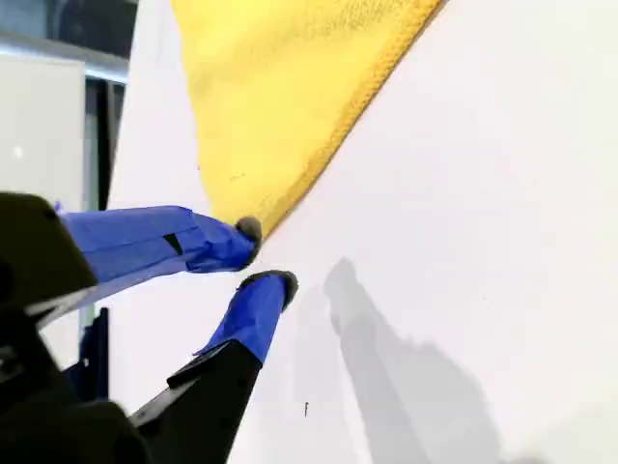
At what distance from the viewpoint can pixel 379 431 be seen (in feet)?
0.430

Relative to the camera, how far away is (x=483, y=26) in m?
0.106

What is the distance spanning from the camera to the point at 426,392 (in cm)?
11.8

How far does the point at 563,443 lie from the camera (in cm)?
9.1

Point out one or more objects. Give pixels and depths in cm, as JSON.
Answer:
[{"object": "towel", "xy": [281, 87], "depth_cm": 16.8}]

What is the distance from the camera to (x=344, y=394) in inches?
5.67

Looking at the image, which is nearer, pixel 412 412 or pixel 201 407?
pixel 201 407

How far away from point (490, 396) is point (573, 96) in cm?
6.9

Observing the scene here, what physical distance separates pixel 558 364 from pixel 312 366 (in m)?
0.086

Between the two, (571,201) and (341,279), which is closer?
(571,201)

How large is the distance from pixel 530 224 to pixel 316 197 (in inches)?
3.01

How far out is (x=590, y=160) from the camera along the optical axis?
3.44 inches

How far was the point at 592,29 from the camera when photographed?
0.087m

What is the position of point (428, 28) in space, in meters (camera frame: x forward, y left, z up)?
(0.118, -0.031, 0.055)

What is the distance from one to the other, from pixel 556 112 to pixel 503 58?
19 millimetres

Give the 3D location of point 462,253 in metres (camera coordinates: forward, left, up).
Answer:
(0.110, -0.038, -0.006)

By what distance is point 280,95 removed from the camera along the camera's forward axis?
16.9 cm
